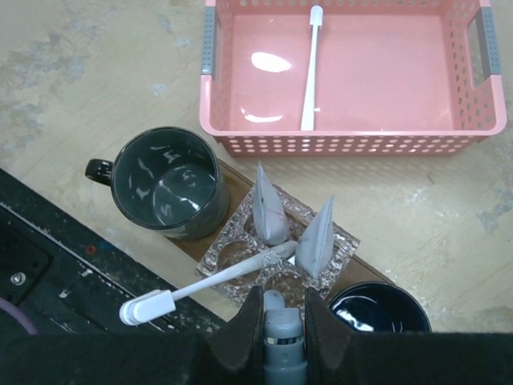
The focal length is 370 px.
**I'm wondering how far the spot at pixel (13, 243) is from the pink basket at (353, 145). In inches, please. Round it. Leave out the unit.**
15

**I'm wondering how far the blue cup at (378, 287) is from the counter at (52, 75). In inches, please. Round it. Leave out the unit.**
18

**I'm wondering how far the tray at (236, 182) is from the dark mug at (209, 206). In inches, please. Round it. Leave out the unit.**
4

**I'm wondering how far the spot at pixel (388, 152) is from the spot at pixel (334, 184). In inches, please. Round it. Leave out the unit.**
3

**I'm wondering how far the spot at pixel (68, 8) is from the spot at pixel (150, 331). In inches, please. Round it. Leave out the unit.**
17

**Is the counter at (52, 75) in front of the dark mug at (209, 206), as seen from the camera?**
No

